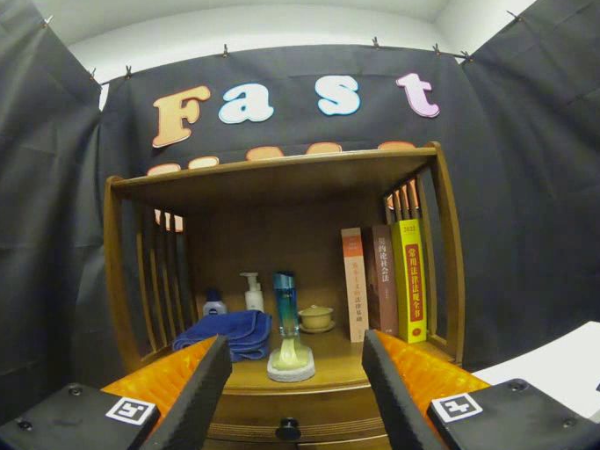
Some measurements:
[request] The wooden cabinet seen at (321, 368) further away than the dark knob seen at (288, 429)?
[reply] Yes.
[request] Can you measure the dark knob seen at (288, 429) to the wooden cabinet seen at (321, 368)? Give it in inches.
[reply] 5.8 in.
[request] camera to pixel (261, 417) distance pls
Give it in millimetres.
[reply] 360 mm.
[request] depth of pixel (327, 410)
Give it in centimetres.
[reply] 35.4 cm.
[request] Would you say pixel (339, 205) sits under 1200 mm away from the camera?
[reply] Yes.
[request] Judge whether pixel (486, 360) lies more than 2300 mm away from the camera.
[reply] No.
